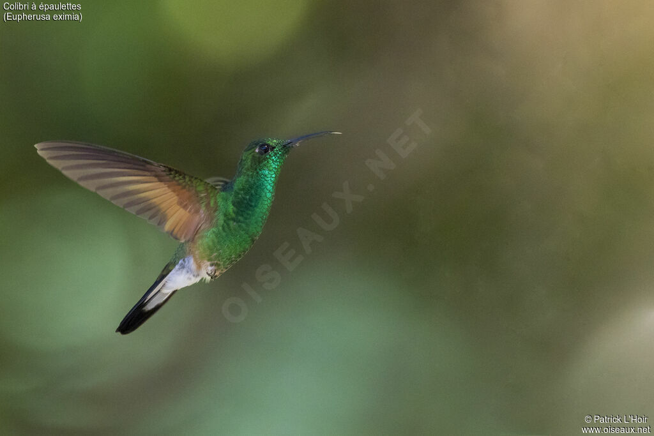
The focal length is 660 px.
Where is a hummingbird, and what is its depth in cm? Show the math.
Position in the image: (183, 207)
Edge pixels: (36, 150), (267, 218)
Apparent size = √((267 - 36)² + (218 - 150)²) = 241 px
True size ≈ 7.6 cm
Distance = focal length · true size / apparent size = 660 · 7.6 / 241 = 20.8 cm
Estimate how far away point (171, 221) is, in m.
0.210
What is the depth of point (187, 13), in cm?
28.8
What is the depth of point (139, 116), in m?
0.296
